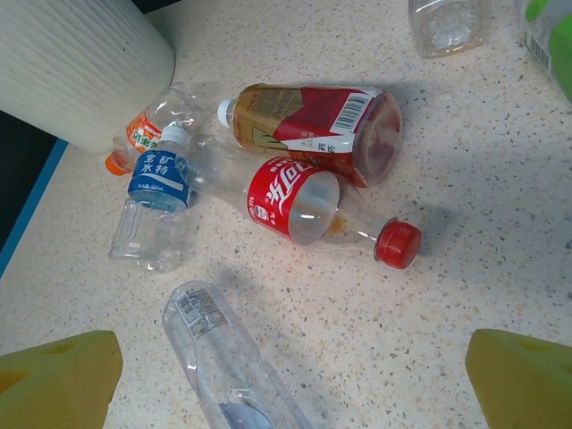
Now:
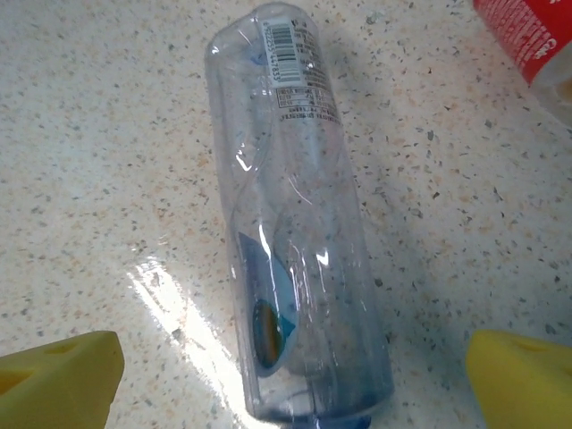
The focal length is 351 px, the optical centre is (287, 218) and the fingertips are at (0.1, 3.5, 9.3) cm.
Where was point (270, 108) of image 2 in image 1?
[191, 337]
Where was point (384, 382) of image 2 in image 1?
out of view
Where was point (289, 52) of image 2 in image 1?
[189, 307]
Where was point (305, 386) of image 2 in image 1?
out of view
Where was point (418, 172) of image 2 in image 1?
[292, 312]
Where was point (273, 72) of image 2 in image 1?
[186, 320]
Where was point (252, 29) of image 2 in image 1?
[173, 304]
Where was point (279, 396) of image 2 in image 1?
out of view
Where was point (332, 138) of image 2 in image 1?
[226, 331]
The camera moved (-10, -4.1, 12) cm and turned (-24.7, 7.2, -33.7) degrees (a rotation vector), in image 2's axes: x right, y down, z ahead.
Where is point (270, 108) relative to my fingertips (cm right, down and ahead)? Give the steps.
Same point in image 1: (191, 337)
Lens distortion: small
Without the rotation = (191, 337) rotated by (24.7, -7.2, 33.7) degrees = (137, 103)
Parallax in x = 137 - 270 = -133 px
Pixels from centre = 137 - 287 = -150 px
Depth = (focal length * move right - pixels from centre * move ahead) / parallax = (351 * (-10) - (-150) * 12) / (-133) = (-3510 - (-1800)) / (-133) = -1710 / (-133) = 12.9 cm
Right of the camera = (x - centre x) * depth / focal length = (270 - 287) * 12.9 / 351 = -0.6 cm
Down from the camera = (y - centre y) * depth / focal length = (108 - 218) * 12.9 / 351 = -4.0 cm
Offset = (right, down, depth) - fingertips = (-0.6, -4.0, 12.9) - (0.1, 3.5, 9.3) = (-0.7, -7.5, 3.6) cm
Would the fingertips close on that exact spot? no
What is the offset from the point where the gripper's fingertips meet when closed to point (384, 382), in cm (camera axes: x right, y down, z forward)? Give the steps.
Same point in image 1: out of view, so can't triangulate
Estimated depth ~ 12.7 cm
Right of the camera = (x - centre x) * depth / focal length = (384 - 287) * 12.7 / 351 = 3.5 cm
Down from the camera = (y - centre y) * depth / focal length = (382 - 218) * 12.7 / 351 = 5.9 cm
Offset = (right, down, depth) - fingertips = (3.5, 5.9, 12.7) - (0.1, 3.5, 9.3) = (3.4, 2.4, 3.4) cm
Would the fingertips close on that exact spot? no
